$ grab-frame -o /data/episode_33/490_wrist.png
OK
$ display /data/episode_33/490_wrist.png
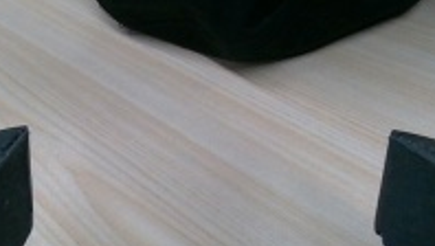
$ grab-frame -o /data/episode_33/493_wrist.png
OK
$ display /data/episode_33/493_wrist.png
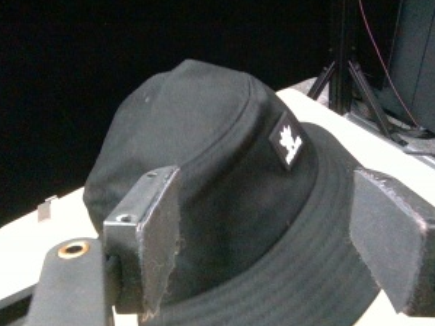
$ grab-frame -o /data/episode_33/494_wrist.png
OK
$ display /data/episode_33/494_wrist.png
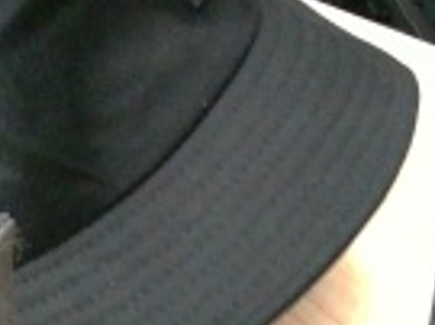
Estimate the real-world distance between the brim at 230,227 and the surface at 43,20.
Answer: Approximately 8.9 cm.
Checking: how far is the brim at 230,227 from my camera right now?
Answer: Approximately 23.3 cm.
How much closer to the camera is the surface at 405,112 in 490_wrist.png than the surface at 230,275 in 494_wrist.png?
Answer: 3.3 cm.
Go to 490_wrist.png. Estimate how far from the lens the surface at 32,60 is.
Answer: Approximately 22.0 cm.
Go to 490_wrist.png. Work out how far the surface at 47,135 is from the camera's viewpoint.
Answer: Approximately 18.5 cm.
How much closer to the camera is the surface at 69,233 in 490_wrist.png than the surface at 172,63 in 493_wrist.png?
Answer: 103.2 cm.
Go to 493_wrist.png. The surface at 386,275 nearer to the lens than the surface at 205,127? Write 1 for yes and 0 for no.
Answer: 1
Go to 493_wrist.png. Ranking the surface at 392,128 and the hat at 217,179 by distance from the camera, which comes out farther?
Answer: The surface at 392,128.
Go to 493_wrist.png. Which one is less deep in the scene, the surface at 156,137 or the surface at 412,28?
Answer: The surface at 156,137.
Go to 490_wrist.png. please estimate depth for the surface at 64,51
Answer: Approximately 22.4 cm.
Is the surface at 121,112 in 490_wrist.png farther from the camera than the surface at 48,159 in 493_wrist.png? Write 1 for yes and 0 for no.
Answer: 0
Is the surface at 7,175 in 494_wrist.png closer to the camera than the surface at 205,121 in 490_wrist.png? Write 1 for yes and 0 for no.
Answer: 0
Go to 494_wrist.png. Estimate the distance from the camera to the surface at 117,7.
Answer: Approximately 23.7 cm.
